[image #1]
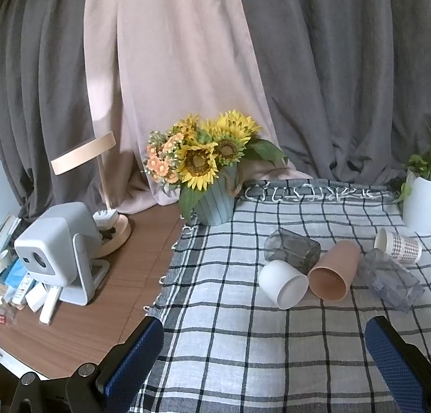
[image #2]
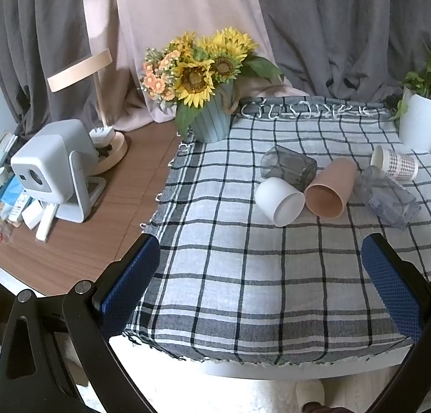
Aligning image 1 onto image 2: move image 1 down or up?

Up

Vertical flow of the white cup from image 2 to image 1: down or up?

Down

